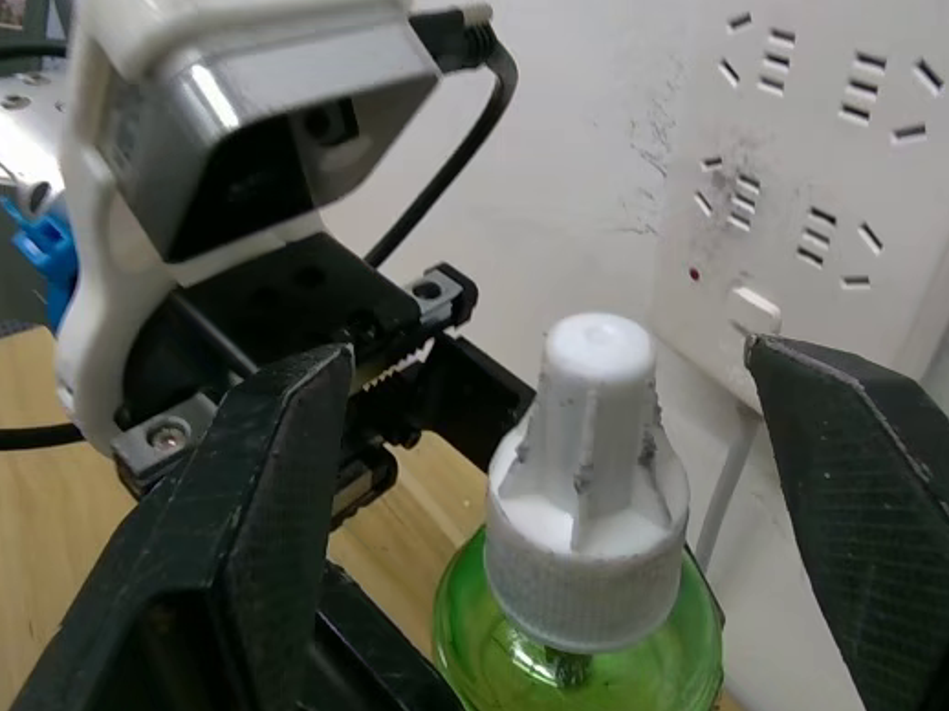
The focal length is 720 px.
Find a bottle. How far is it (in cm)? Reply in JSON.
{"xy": [578, 618], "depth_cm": 9.5}
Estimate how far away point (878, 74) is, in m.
0.173
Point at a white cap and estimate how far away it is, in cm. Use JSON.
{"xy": [587, 481], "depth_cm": 8.9}
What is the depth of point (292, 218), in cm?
14.0
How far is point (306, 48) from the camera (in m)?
0.101
